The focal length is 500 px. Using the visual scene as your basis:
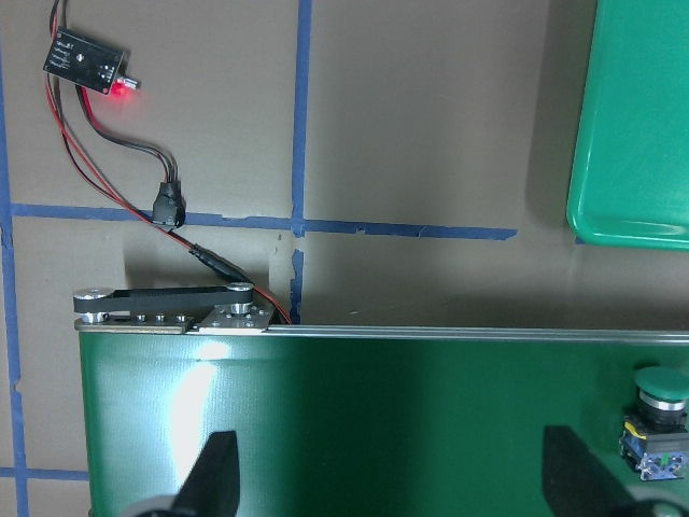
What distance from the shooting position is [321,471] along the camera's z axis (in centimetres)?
37.2

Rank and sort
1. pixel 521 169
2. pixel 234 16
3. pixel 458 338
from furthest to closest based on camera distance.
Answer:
pixel 521 169
pixel 234 16
pixel 458 338

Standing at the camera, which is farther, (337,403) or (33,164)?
(33,164)

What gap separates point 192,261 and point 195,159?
84 mm

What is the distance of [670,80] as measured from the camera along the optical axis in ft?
1.33

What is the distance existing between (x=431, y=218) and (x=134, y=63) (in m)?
0.27

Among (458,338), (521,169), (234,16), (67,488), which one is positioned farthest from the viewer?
(67,488)

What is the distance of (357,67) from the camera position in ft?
1.30

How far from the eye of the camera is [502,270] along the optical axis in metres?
0.43

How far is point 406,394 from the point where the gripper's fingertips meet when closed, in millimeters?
209

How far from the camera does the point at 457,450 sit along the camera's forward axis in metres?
0.37

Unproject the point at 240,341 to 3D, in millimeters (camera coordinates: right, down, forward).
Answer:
(-76, 58, 356)

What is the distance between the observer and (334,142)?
0.41 meters

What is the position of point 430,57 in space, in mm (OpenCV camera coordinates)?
(66, -162, 398)

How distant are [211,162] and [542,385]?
30.7 cm

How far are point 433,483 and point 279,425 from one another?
12.4 cm

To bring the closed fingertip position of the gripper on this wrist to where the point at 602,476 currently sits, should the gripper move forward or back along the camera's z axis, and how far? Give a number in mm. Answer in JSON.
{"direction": "back", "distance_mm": 46}

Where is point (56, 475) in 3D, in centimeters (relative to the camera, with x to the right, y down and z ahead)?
(-26.3, 19.5, 45.0)

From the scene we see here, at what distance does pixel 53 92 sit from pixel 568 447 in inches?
16.93

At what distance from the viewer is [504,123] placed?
40.9cm

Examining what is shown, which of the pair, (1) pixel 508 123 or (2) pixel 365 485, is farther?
(1) pixel 508 123

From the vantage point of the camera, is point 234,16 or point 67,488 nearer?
point 234,16

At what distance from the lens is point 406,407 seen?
36.5cm

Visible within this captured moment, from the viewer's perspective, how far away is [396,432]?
368mm

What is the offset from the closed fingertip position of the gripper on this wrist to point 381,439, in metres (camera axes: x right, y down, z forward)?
(0.013, 0.075, 0.208)

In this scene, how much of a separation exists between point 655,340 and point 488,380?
12.8 centimetres

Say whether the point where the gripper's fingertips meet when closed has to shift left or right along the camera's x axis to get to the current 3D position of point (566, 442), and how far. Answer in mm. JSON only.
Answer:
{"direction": "right", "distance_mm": 45}
